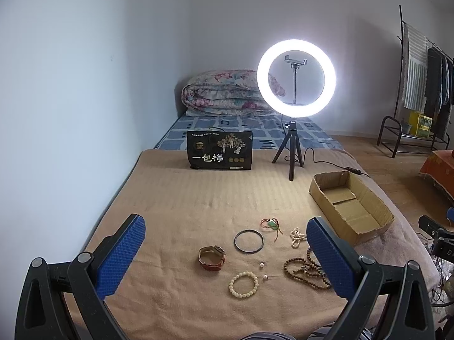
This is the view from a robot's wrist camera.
<question>Please tell me the depth of the black bag as seen from the camera. Answer in mm.</question>
<answer>698</answer>
<question>Report the longest visible dimension of the black bag. Answer in mm.</question>
<answer>235</answer>
<question>How much is the width of the black bag in mm?</question>
<answer>137</answer>
<question>What is the distance between the camera and the brown watch in mm?</question>
<answer>395</answer>
